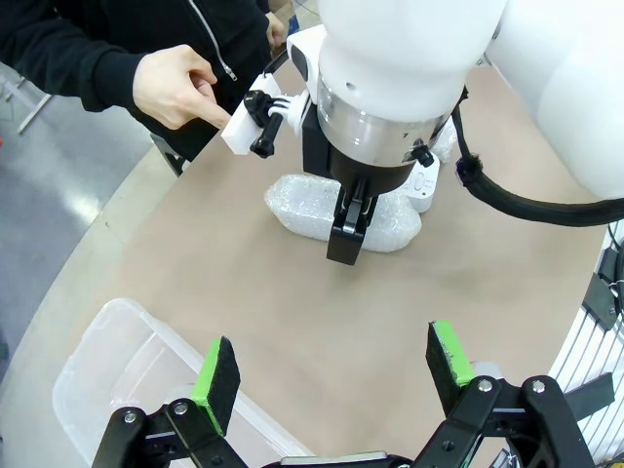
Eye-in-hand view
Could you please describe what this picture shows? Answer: A white robot arm with a black gripper is over a bubble-wrapped item on a tan tabletop, with a clear plastic tub at the lower left, a person in dark clothing reaching in, and another gripper's green-tipped fingers at the bottom edge.
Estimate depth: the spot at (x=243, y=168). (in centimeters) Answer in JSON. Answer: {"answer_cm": 51.2}
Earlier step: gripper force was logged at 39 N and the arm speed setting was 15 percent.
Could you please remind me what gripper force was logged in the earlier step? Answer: The logged gripper force was 39 N.
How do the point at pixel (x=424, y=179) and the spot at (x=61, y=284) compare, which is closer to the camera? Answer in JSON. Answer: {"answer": "point at pixel (x=424, y=179)"}
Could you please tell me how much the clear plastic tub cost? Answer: I can't tell its price from the photo.
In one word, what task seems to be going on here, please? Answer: Picking
